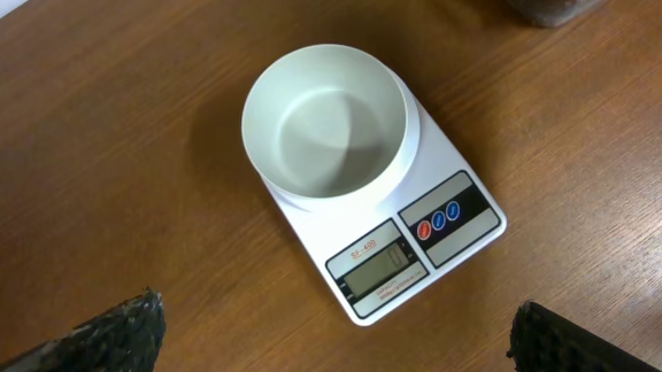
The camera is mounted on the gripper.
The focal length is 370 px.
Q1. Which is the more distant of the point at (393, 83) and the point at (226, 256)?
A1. The point at (226, 256).

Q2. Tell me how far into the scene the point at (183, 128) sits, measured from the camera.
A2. Approximately 37.9 cm.

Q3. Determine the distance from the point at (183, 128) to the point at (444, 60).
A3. Approximately 26.7 cm.

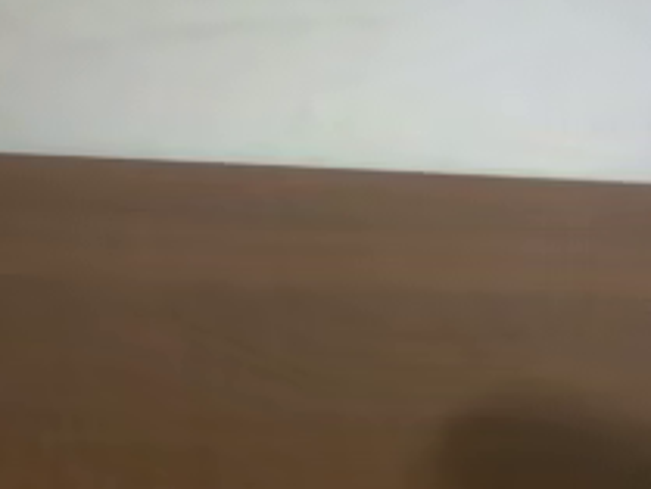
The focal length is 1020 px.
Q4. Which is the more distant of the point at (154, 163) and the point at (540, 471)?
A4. The point at (154, 163).

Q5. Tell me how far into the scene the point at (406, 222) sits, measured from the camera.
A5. Approximately 59.4 cm.

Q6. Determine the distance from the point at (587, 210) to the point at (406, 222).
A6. Approximately 12.4 cm.

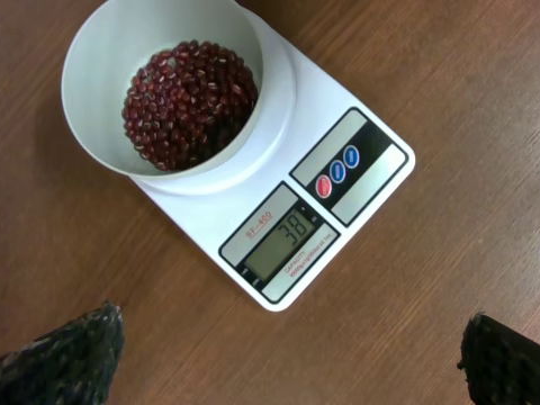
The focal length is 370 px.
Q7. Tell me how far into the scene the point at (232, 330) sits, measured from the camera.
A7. Approximately 26.9 cm.

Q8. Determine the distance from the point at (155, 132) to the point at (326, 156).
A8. Approximately 11.6 cm.

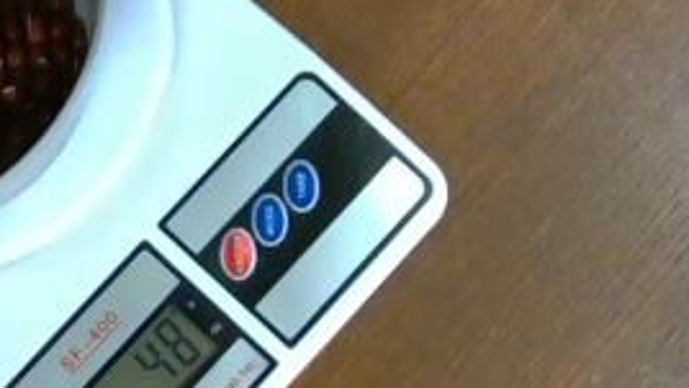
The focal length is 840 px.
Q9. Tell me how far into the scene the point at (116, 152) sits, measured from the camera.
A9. Approximately 24.3 cm.

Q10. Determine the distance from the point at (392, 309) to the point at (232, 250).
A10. Approximately 5.7 cm.

